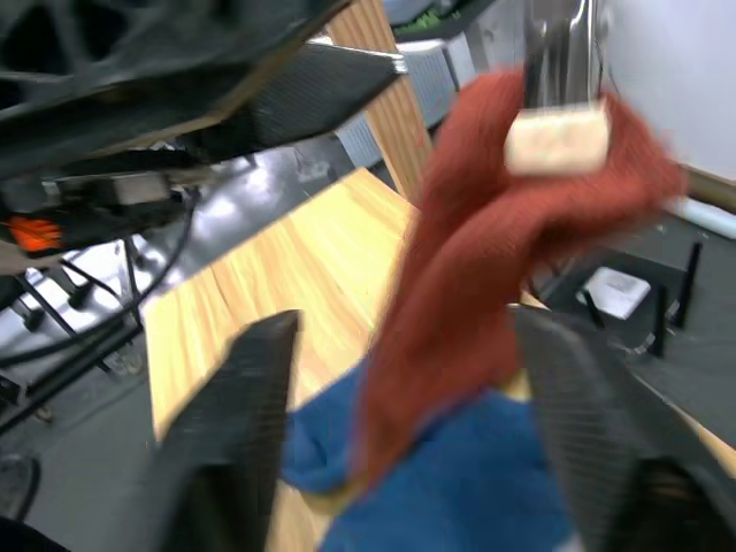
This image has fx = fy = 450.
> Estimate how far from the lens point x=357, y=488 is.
257 mm
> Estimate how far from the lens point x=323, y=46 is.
111 mm
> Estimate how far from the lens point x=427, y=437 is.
258 mm
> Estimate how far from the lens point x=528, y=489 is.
217 mm
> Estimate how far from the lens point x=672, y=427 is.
68 mm
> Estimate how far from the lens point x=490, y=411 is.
254 mm
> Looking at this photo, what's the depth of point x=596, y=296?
967 mm
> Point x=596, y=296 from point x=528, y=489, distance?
859 mm
